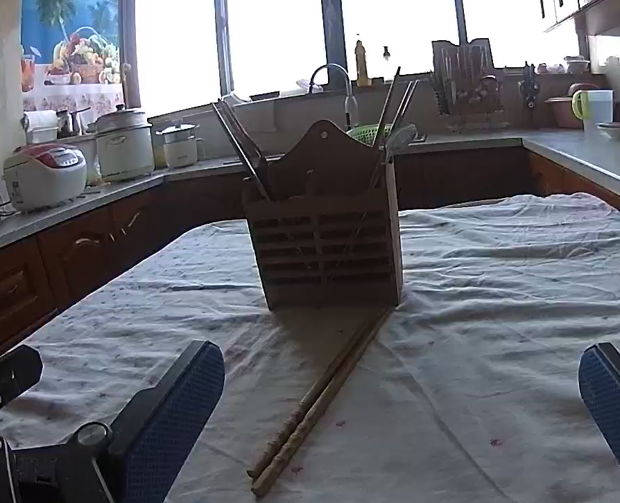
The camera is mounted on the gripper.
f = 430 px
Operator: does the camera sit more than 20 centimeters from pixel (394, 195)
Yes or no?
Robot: yes
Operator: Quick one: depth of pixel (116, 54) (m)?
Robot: 2.255 meters
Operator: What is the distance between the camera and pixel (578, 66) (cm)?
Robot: 159.8 centimeters
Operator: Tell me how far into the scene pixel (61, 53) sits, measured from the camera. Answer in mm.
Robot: 1812 millimeters
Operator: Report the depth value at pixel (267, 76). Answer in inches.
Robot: 86.8 inches
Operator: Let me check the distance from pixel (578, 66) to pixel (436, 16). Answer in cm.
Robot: 75.8 centimeters
